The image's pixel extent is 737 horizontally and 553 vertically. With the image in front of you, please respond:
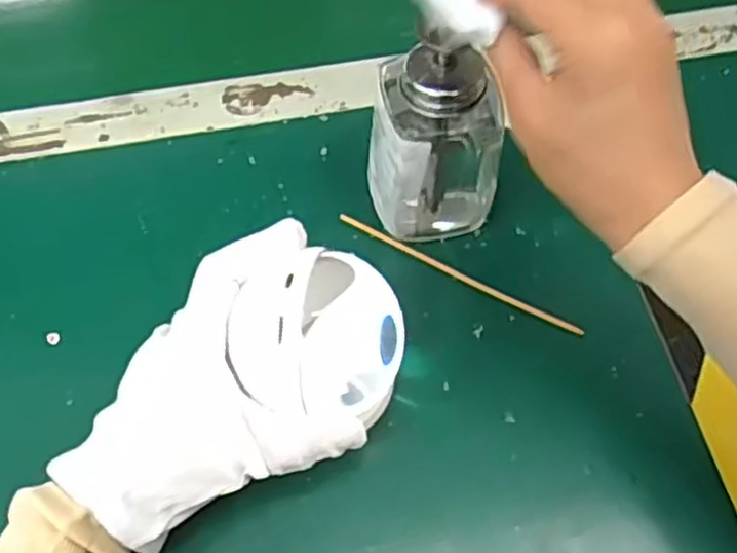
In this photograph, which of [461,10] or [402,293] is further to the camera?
[402,293]

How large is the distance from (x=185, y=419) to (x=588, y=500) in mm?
185

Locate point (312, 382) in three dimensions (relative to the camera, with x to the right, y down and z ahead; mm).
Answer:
(-24, 46, 319)

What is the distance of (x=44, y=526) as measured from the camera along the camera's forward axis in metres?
0.275

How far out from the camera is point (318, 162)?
443 millimetres

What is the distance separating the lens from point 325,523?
33.6 centimetres

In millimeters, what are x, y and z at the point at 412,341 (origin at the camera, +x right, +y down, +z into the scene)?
(22, 33, 377)

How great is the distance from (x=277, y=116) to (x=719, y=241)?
281mm

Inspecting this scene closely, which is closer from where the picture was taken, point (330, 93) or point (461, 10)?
point (461, 10)

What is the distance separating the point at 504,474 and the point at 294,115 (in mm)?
253

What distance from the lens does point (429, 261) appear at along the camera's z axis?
0.407m

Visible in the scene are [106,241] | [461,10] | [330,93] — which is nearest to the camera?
[461,10]

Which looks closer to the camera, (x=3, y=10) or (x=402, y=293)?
(x=402, y=293)

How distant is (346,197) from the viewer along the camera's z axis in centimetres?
42.8

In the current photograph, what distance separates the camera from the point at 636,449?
0.356 meters

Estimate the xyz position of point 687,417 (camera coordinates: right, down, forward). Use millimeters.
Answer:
(153, 68, 360)

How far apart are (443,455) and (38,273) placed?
0.786 feet

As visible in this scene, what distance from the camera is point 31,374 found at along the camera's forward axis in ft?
1.235

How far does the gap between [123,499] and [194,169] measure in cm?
21.7

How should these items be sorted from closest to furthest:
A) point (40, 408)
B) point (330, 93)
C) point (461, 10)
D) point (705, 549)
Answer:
point (461, 10) < point (705, 549) < point (40, 408) < point (330, 93)

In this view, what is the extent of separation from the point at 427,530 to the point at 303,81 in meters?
0.290

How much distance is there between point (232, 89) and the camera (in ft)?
1.571

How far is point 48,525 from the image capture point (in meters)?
0.275
